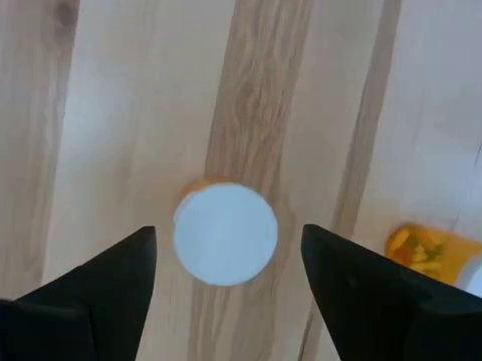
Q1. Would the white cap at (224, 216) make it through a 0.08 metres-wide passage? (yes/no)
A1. Yes

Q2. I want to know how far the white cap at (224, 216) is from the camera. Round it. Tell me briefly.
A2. Roughly 0.14 metres.

